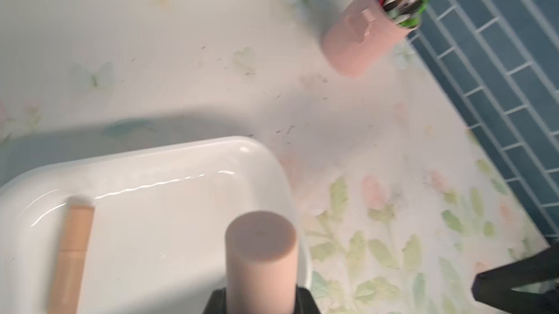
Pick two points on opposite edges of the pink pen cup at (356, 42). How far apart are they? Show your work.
Physical size ~ 11.2 cm
Opposite edges: (333, 67), (385, 12)
Size in the image = sqrt((385 - 333)**2 + (67 - 12)**2) = 76 px
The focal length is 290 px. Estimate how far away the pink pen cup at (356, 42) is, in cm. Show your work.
Depth = focal length * physical size / size in the image = 290 * 11.2 / 76 = 42.7 cm
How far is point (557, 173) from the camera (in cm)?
53.7
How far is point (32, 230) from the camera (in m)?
0.251
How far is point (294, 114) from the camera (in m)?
0.424
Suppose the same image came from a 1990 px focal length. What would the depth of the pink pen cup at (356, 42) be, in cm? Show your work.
Depth = focal length * physical size / size in the image = 1990 * 11.2 / 76 = 293.3 cm
